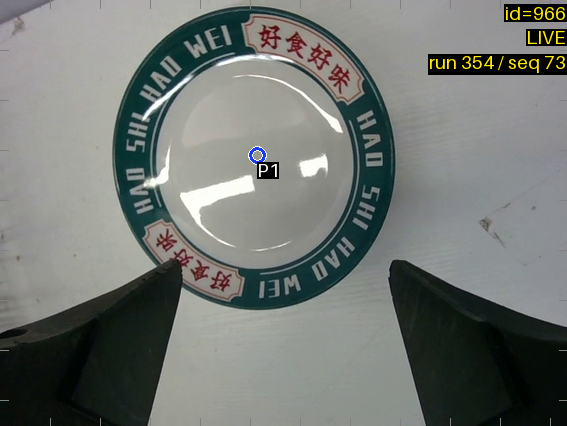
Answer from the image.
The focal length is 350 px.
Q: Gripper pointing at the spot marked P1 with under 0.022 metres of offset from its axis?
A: no
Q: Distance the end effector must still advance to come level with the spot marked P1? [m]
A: 0.126
